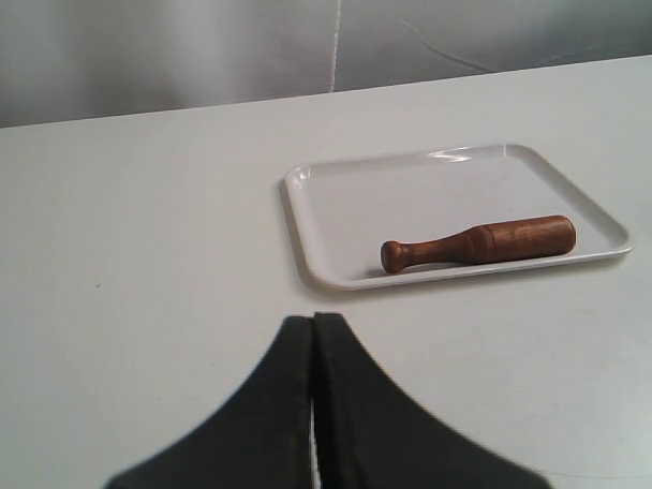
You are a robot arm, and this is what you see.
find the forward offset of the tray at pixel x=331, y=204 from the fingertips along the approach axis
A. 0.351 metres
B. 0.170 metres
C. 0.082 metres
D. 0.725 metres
A
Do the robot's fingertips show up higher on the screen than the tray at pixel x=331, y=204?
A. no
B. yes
A
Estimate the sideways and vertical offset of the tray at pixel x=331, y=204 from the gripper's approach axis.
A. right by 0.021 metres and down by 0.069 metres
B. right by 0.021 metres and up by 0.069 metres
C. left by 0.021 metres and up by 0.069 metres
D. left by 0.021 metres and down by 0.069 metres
A
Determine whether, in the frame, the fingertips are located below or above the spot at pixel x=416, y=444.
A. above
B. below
A
